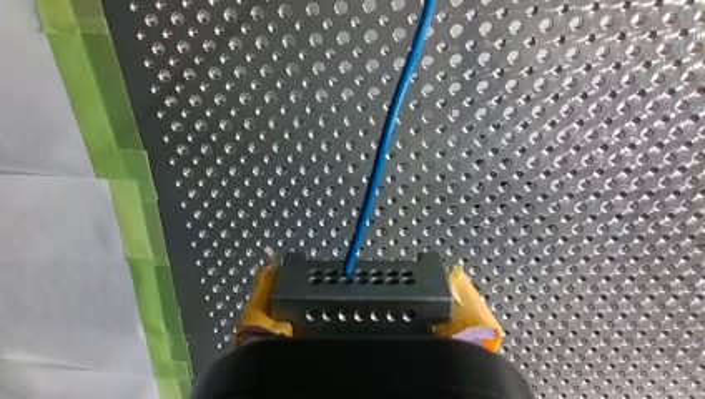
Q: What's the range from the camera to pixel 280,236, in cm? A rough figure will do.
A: Relative to the camera, pixel 280,236 sits at a depth of 44 cm.
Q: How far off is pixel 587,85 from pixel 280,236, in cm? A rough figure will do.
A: The straight-line distance between pixel 280,236 and pixel 587,85 is 27 cm.
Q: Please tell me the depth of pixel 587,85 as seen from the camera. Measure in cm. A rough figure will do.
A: Along the camera's viewing axis, pixel 587,85 is 36 cm out.
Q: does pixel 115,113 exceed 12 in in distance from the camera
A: yep
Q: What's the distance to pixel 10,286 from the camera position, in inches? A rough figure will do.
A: From where the picture was taken, pixel 10,286 is about 20 in away.
